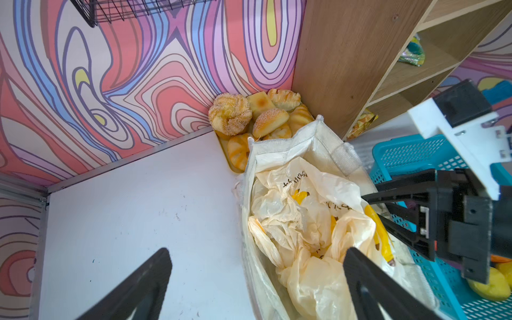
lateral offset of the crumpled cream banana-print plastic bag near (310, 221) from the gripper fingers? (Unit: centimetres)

right: 7.7

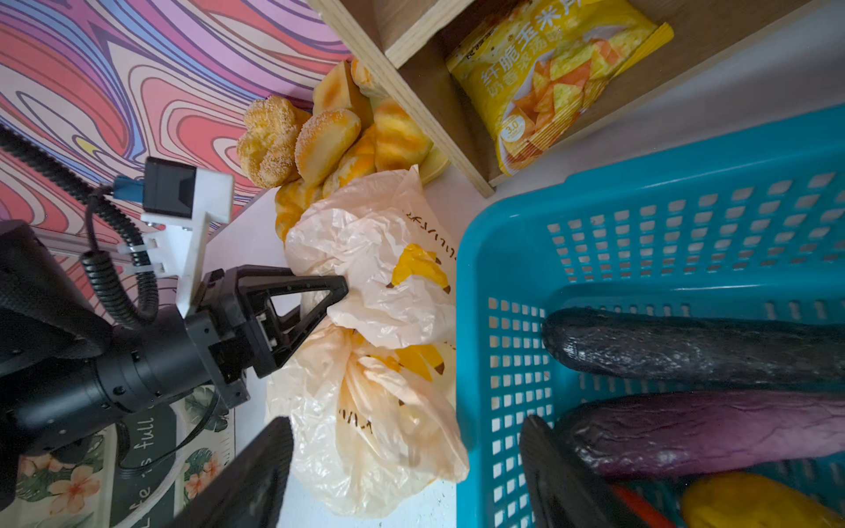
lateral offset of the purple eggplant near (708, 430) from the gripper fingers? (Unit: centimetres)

right: 15.7

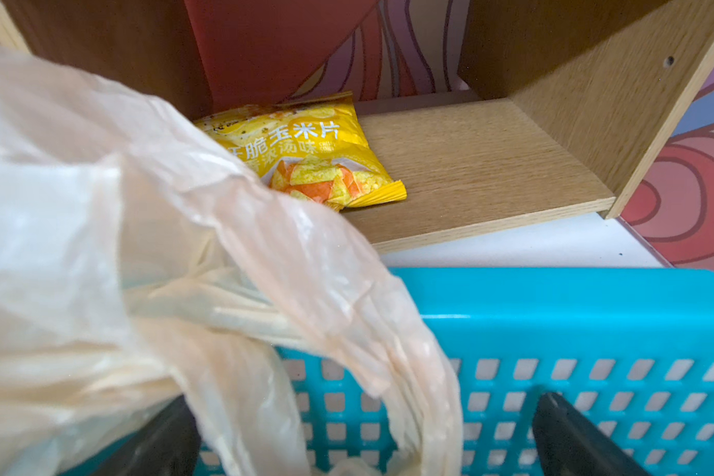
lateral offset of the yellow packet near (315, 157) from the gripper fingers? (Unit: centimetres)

left: 3.2

